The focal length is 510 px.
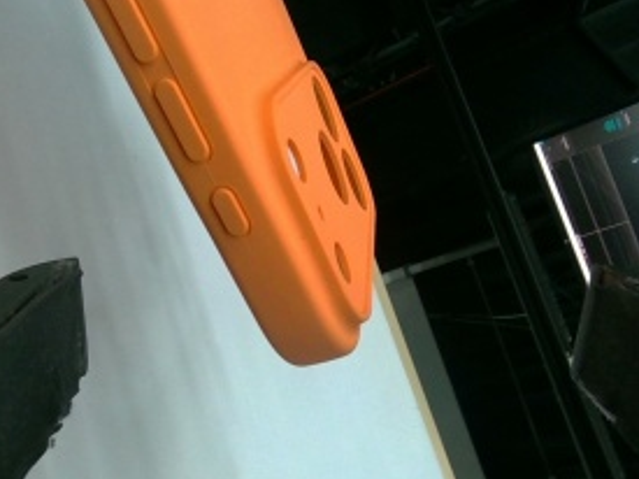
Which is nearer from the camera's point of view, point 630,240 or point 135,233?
point 135,233

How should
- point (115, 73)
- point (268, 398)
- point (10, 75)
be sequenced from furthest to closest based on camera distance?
1. point (268, 398)
2. point (115, 73)
3. point (10, 75)

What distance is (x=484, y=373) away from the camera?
5.251 ft

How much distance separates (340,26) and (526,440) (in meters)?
1.343

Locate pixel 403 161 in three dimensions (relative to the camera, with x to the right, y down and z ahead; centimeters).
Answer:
(23.8, -22.6, 149.0)

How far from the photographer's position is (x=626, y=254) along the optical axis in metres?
1.359

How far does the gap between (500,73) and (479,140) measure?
0.545 metres

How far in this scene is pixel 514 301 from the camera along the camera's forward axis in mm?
1538

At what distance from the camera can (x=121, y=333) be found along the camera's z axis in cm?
17.1

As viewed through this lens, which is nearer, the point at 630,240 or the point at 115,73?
the point at 115,73

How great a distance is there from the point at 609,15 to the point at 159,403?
5.874 ft

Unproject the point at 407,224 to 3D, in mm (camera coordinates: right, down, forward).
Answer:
(258, -45, 1530)

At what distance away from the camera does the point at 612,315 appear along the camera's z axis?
86 mm

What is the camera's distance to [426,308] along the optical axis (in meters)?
1.633

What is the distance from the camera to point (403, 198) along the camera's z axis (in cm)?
144.3

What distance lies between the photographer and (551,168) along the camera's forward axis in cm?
138.3

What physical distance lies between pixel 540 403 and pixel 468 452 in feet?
0.881

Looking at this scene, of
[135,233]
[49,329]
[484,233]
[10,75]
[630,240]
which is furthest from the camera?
[484,233]

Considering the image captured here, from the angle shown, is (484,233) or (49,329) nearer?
(49,329)

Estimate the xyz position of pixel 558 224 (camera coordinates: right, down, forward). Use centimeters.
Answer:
(63.9, -4.1, 140.9)

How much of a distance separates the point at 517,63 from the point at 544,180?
1.205ft

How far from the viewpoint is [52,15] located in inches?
7.50

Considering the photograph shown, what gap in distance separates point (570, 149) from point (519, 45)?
0.394m
